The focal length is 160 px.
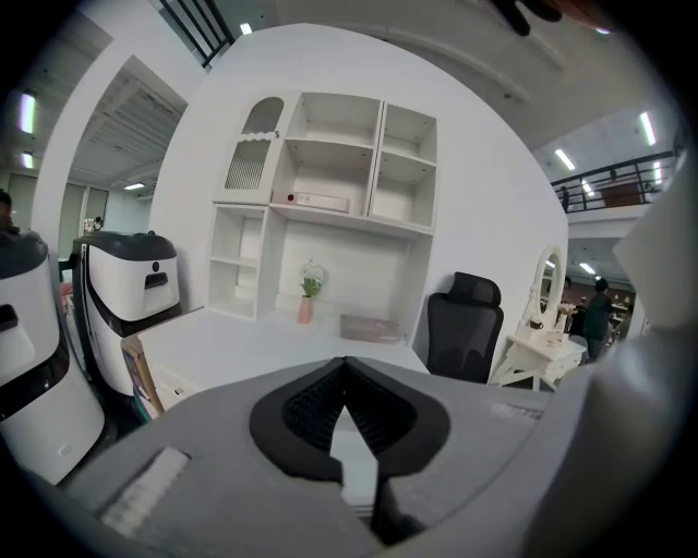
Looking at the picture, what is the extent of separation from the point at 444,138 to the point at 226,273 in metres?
1.587

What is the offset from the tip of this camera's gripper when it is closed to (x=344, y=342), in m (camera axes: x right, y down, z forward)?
(-0.025, 0.226, 0.548)

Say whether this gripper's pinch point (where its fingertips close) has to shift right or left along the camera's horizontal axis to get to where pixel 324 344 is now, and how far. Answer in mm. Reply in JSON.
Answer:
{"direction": "left", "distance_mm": 102}

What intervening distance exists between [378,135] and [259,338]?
3.252 ft

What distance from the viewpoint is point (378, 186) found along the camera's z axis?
85.3 centimetres

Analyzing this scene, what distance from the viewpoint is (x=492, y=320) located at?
81.0cm

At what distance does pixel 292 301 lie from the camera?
90.3 cm

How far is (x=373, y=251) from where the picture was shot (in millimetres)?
899

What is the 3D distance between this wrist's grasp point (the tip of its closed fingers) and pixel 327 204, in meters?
0.622

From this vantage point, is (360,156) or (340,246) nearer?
(360,156)

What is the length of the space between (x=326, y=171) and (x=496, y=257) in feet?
4.109

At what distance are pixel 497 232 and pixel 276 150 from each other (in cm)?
141.3

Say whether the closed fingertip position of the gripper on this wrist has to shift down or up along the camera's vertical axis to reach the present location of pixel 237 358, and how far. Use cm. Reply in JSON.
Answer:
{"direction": "down", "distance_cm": 20.3}

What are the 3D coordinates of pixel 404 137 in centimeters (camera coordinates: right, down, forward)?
(34.2, -85.1, 80.1)

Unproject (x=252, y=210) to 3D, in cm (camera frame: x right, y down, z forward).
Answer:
(-43.6, -29.9, 65.9)

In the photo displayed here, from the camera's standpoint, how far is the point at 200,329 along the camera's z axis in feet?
1.612

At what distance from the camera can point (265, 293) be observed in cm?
74.0

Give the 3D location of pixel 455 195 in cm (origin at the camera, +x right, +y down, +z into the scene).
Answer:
(66.8, -50.4, 85.8)

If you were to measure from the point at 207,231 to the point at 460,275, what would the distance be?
158.4 cm

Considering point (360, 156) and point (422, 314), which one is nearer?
point (360, 156)

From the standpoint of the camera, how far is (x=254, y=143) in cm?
57.5

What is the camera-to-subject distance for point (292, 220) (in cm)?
87.3

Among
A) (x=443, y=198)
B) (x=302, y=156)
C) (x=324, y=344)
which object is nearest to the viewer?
(x=324, y=344)

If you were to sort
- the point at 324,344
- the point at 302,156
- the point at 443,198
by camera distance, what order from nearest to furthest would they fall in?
the point at 324,344 < the point at 302,156 < the point at 443,198

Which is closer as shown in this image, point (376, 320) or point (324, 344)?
point (324, 344)

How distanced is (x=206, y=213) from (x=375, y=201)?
1080 mm

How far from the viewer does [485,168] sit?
83.8cm
